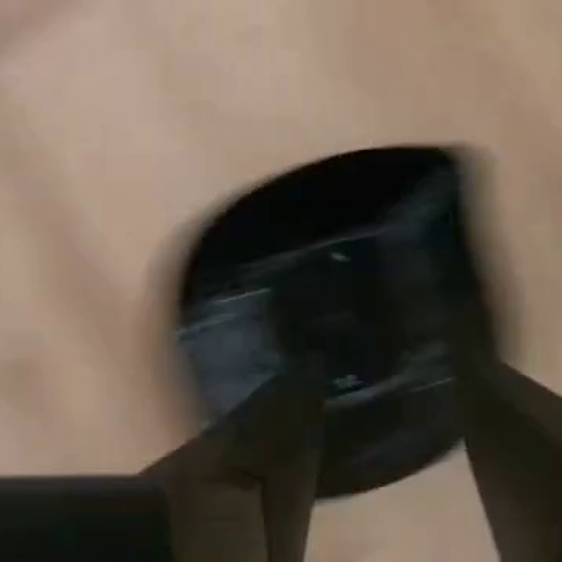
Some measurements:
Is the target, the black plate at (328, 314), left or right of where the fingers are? left
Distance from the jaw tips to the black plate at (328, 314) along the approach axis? 2.1 centimetres
